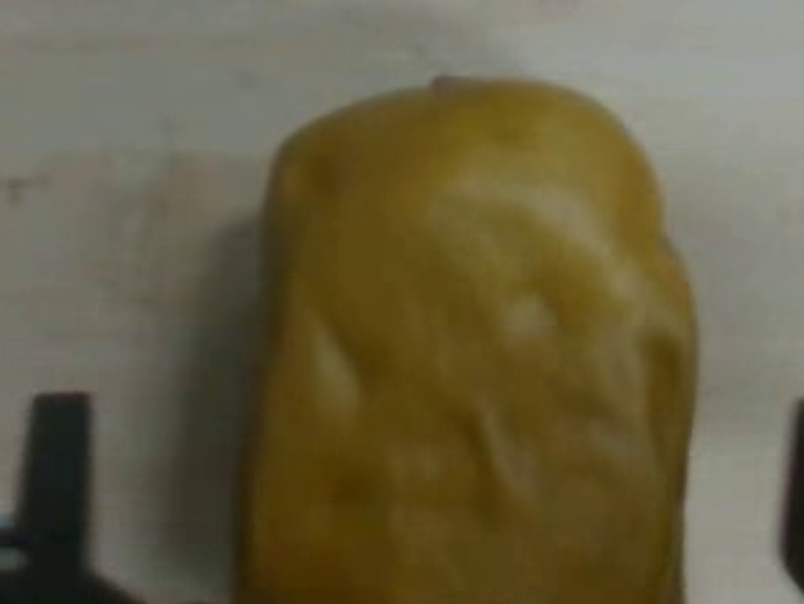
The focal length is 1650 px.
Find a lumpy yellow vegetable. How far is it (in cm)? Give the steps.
Pixel: (466, 498)
Endpoints: (260, 389), (692, 400)
Apparent span = sqrt((692 - 260)^2 + (400 - 389)^2) = 432 px
True span ≈ 4.7 cm
Depth = focal length * true span / apparent span = 1650 * 4.7 / 432 = 18.0 cm
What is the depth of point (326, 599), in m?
0.18
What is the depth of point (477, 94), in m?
0.19
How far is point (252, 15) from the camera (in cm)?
24.2
